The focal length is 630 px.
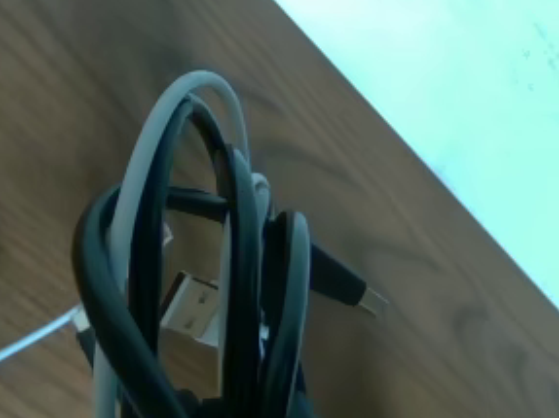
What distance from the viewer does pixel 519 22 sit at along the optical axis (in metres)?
0.380

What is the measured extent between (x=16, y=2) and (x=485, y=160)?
1.149 feet

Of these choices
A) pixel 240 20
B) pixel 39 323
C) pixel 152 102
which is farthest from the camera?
pixel 240 20

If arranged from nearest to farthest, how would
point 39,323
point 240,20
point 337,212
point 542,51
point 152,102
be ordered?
point 39,323 → point 152,102 → point 542,51 → point 240,20 → point 337,212

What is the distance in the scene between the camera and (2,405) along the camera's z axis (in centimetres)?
29.7

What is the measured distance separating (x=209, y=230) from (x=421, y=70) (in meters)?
0.187

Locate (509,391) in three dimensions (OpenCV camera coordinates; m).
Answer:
(0.202, 0.162, 0.572)

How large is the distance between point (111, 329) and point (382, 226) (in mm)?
421

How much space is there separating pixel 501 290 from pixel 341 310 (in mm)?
205

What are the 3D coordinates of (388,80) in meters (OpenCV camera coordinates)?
(0.078, -0.093, 0.463)

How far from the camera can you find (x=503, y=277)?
0.584 meters

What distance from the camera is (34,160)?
1.044 ft

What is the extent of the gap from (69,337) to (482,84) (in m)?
0.307

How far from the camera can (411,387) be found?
1.606 ft

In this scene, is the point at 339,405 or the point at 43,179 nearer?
the point at 43,179

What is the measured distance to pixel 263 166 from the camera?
1.370 feet

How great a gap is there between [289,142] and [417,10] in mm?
117

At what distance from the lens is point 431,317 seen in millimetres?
512

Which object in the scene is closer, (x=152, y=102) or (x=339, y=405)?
(x=152, y=102)

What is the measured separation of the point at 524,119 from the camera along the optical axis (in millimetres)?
445

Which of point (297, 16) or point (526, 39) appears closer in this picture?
point (526, 39)

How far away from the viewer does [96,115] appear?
34.4 cm

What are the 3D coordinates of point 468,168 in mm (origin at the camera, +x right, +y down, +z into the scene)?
(148, -33, 511)
